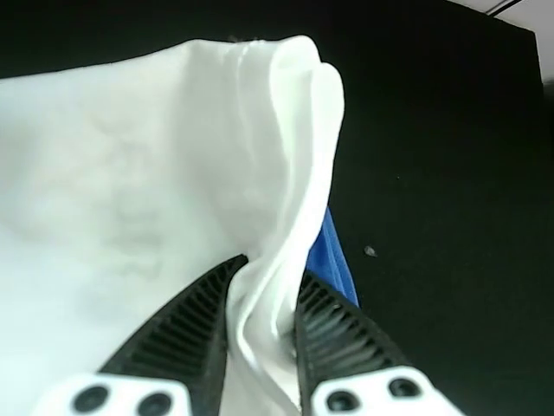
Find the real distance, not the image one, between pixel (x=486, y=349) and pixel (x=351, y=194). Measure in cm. 15.7 cm
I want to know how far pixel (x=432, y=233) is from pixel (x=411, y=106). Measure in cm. 10.0 cm
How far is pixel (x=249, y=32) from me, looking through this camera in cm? 26.4 cm
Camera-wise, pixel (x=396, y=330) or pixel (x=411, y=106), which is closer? pixel (x=396, y=330)
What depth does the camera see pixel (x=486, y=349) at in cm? 29.3 cm
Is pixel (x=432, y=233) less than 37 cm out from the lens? yes
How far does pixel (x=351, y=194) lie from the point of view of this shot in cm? 27.2 cm
